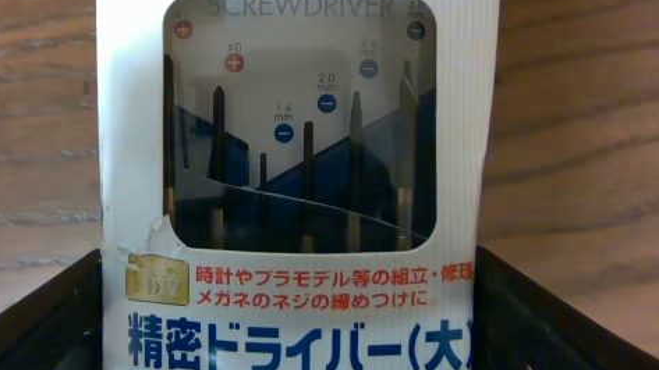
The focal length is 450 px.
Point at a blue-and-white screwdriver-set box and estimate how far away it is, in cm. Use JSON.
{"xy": [276, 155], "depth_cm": 8.5}
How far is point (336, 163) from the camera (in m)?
0.084
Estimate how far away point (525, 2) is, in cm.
10.5
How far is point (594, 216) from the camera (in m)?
0.106
